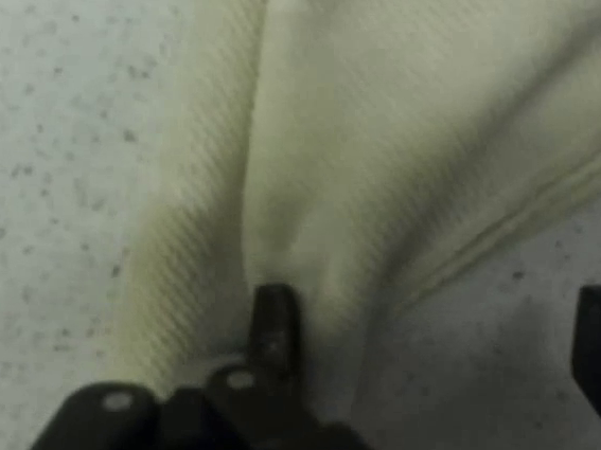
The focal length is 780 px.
Operator: Tell me the distance from the camera to the spot at pixel (336, 394).
A) 321 millimetres
B) 172 millimetres
Robot: B) 172 millimetres
Operator: how far away is the spot at pixel (407, 431) from the camera in this shot
A) 189 millimetres
B) 106 millimetres
C) 335 millimetres
D) 594 millimetres
Robot: A) 189 millimetres
Operator: Quick sanity check: the spot at pixel (342, 443) more than 220 millimetres out from the camera?
A) Yes
B) No
Robot: B) No
Operator: Now determine: the spot at pixel (590, 103) or the spot at pixel (582, 399), which is farther from the camera?
A) the spot at pixel (582, 399)
B) the spot at pixel (590, 103)
Robot: A) the spot at pixel (582, 399)
Operator: how far away is the spot at pixel (318, 78) from the spot at pixel (582, 399)
A) 801 millimetres
B) 410 millimetres
C) 108 millimetres
D) 210 millimetres
Robot: C) 108 millimetres
